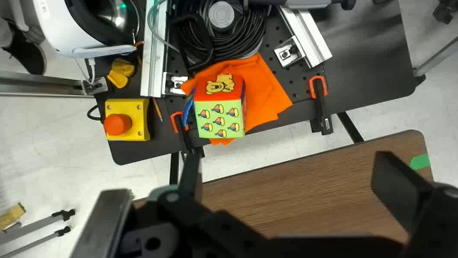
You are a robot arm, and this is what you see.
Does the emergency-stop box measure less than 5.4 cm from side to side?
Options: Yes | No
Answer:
No
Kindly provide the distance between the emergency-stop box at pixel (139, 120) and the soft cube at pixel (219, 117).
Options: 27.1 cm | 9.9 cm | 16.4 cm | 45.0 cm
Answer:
16.4 cm
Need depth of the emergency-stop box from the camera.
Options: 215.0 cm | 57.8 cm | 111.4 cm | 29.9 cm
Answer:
57.8 cm
